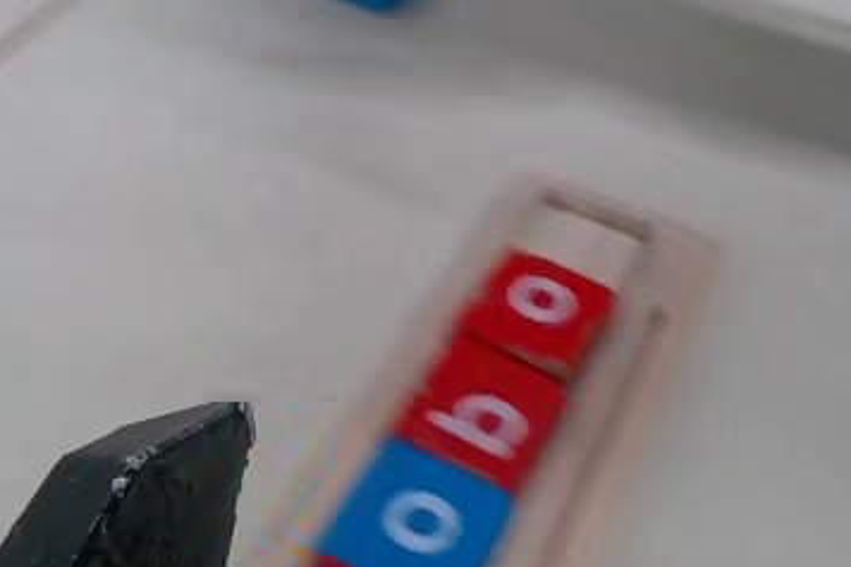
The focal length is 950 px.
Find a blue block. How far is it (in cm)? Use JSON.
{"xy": [424, 520], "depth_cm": 19.2}
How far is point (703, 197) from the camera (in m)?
0.268
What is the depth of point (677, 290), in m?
0.241
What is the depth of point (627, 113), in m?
0.288
